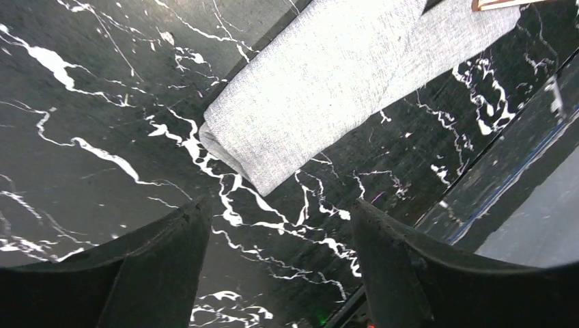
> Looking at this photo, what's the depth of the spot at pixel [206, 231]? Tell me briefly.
Close to 14.0 cm.
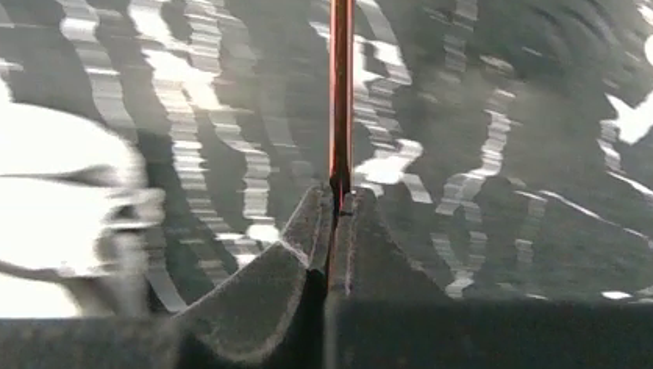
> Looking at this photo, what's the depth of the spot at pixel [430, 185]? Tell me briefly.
Close to 22.5 cm.
